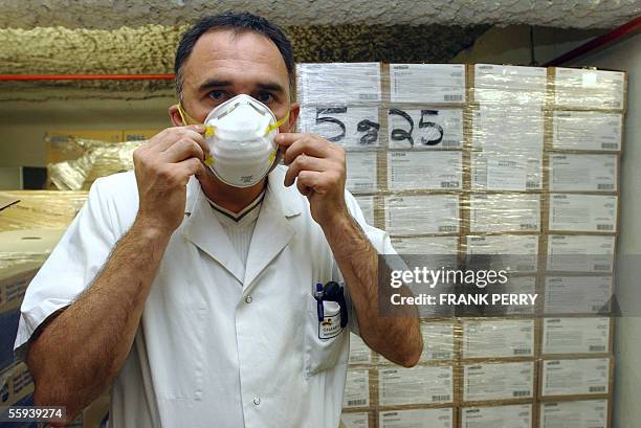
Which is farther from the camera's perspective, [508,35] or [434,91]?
[508,35]

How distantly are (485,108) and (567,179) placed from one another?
1.90ft

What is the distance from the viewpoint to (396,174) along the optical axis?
203cm

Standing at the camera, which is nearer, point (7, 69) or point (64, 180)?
point (64, 180)

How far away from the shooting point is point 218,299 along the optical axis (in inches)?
37.0

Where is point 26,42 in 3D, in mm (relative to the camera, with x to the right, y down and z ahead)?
(-1953, -1142, 2795)

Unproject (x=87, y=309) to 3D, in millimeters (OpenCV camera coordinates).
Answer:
(-443, 181, 799)

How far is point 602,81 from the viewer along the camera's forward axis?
2.13 metres

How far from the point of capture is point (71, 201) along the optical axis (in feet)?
7.45

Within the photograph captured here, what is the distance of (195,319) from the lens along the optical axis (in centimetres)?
92

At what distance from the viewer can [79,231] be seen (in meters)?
0.93

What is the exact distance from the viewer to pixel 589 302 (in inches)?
86.5

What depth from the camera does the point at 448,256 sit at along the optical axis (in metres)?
2.06

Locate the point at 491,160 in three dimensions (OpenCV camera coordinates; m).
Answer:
(0.85, -0.26, 2.08)

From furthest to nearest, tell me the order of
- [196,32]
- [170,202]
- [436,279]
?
[436,279], [196,32], [170,202]

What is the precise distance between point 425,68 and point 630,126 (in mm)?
1196

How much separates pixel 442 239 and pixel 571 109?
0.93 meters

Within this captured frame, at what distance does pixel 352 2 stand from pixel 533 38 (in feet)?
5.78

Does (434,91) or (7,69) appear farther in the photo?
(7,69)

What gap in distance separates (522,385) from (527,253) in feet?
2.26

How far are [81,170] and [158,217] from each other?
2.15 m

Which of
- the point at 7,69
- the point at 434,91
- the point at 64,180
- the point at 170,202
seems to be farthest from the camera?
the point at 7,69

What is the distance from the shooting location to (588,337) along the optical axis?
2219 mm
